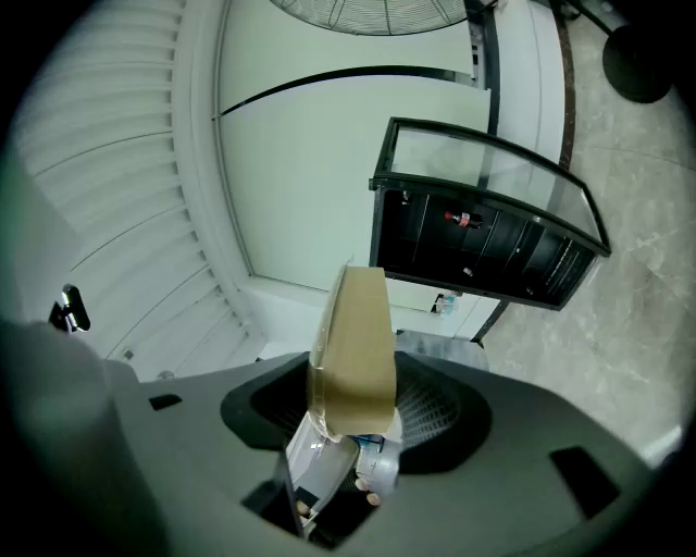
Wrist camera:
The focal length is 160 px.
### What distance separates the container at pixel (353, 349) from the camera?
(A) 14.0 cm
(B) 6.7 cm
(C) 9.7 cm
(C) 9.7 cm

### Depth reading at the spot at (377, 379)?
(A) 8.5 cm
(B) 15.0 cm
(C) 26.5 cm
(A) 8.5 cm

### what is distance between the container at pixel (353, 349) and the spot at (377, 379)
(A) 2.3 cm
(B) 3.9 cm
(A) 2.3 cm

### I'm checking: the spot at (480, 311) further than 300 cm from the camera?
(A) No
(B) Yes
(A) No

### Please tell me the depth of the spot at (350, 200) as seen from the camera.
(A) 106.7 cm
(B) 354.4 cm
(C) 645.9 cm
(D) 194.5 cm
(A) 106.7 cm

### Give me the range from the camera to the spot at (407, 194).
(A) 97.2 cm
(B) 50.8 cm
(B) 50.8 cm

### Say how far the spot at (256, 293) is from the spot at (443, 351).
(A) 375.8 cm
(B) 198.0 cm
(B) 198.0 cm

